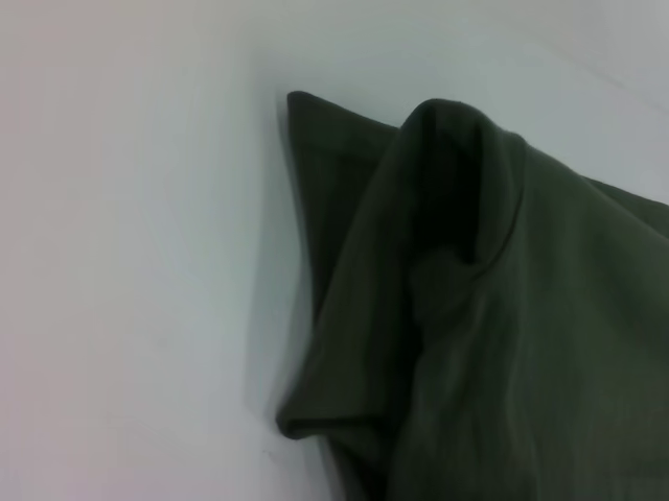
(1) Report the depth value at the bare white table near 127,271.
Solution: 17.4 cm.
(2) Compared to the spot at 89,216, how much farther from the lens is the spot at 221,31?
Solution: 4.9 cm.
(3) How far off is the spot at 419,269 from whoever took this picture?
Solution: 20.1 cm.
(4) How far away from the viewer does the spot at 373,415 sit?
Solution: 18.6 cm.
